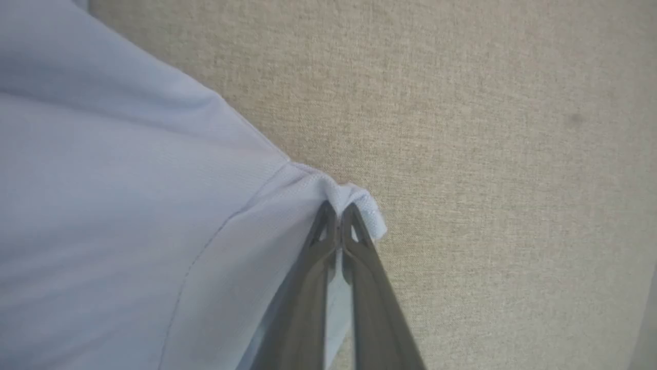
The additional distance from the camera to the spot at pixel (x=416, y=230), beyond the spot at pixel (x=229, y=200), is 0.022 meters.
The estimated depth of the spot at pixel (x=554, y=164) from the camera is 0.157 meters.
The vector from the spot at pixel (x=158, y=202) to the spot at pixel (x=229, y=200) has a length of 0.028 meters.
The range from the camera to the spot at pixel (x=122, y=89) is 0.096 meters.
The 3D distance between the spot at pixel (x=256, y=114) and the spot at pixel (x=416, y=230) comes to 0.097 meters.
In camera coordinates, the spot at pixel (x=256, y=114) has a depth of 0.109 meters.
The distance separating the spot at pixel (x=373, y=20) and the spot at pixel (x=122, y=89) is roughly 0.113 meters.
